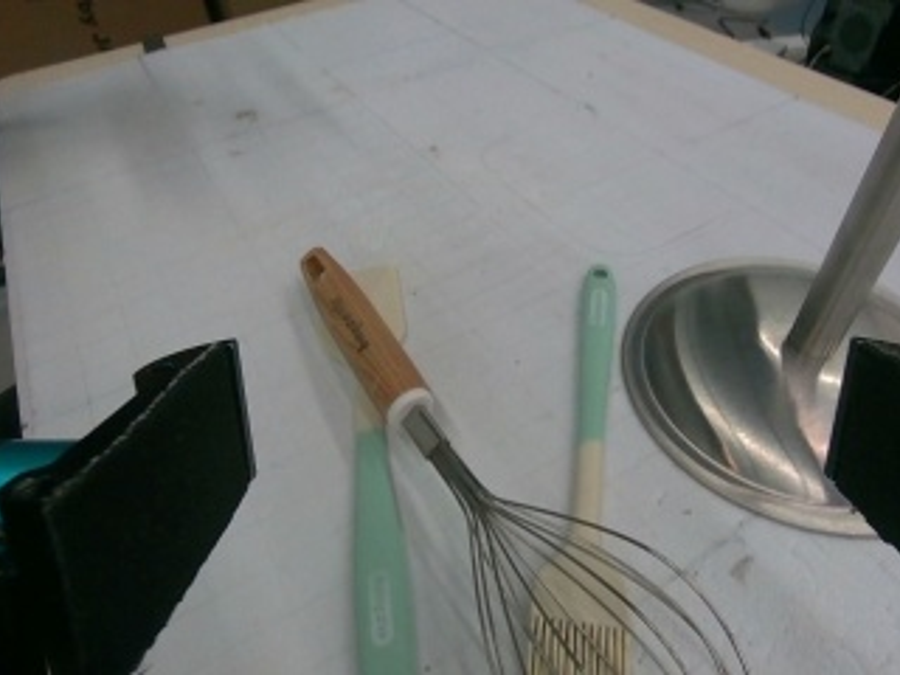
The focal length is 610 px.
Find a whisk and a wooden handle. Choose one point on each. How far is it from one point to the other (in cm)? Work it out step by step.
Whisk: at (524, 538), depth ≈ 21.7 cm
Wooden handle: at (378, 361), depth ≈ 24.2 cm
Gap in the image plane ≈ 8.3 cm
Depth gap = 24.2 - 21.7 = 2.5 cm
Distance = √(gap in the image plane² + depth gap²) = √(8.3² + 2.5²) = 8.7 cm
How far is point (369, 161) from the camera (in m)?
0.401
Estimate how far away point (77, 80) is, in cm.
51.9
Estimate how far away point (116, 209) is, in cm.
37.8
